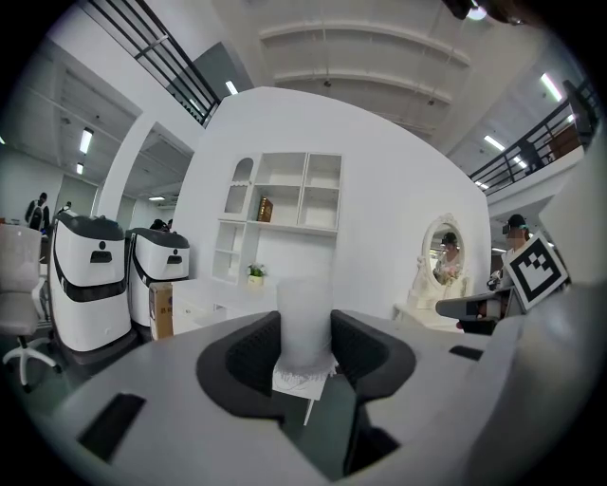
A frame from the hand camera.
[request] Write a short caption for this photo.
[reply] Gripper view of a white room with shelves
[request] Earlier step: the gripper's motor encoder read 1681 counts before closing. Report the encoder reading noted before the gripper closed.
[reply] 1681 counts
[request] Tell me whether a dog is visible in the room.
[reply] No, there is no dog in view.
[request] Which is closest to the camera between pixel 298,126 and the point seen at 305,319?
[reply] The point seen at 305,319.
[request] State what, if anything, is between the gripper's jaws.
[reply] A whitish, translucent-looking object with a ragged lower edge is between the black jaws.
